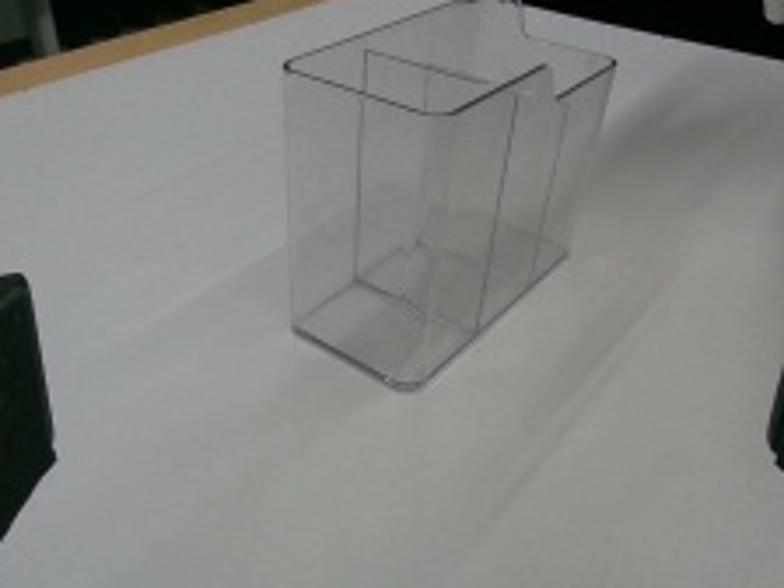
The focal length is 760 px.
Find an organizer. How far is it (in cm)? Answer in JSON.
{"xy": [491, 99], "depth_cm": 22.0}
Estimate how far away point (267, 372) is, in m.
0.277
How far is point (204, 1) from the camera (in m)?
2.186
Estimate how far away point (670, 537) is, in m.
0.223
